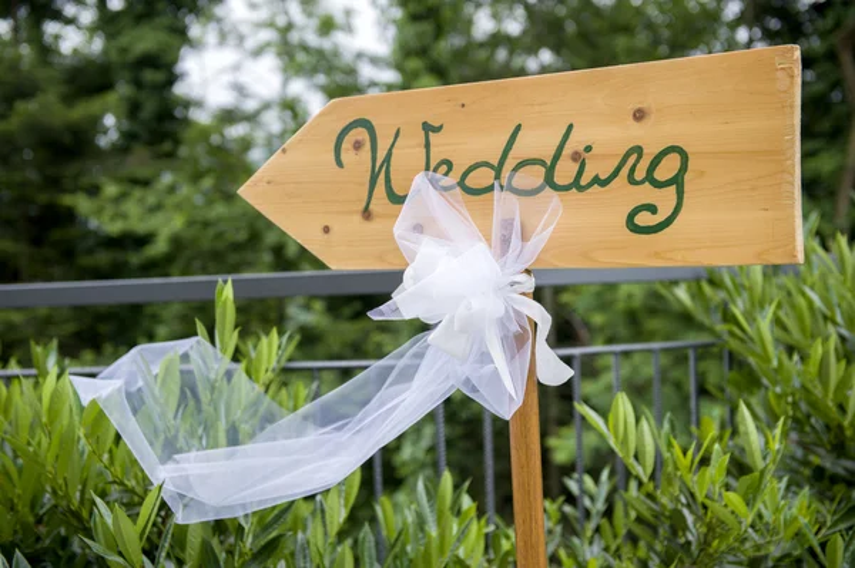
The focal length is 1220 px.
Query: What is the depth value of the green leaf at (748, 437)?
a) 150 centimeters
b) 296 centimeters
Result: a) 150 centimeters
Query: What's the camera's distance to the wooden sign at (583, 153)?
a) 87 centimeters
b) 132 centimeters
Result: b) 132 centimeters
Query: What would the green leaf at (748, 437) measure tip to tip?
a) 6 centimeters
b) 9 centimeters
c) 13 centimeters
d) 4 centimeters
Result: b) 9 centimeters
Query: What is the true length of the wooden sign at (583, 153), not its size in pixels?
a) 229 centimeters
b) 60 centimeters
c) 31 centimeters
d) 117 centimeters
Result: b) 60 centimeters
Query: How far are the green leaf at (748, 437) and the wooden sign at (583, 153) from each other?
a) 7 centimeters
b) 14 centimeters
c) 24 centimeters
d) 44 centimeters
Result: d) 44 centimeters
